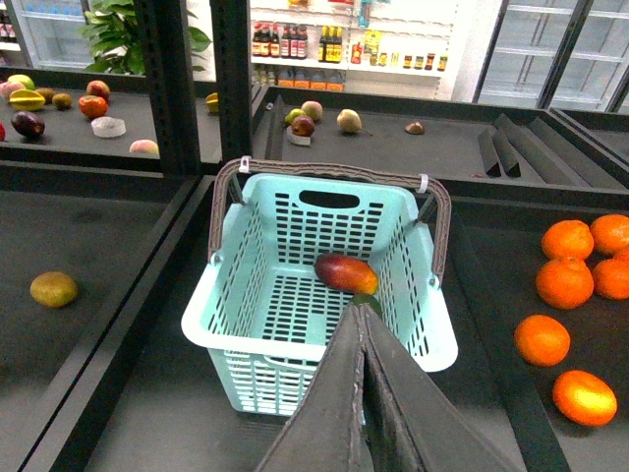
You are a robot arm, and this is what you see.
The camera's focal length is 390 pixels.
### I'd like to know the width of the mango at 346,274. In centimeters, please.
6.4

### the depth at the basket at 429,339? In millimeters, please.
440

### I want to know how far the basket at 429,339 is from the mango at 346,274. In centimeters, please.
27.6

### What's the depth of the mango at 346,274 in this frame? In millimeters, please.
701

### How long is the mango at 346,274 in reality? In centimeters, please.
11.8

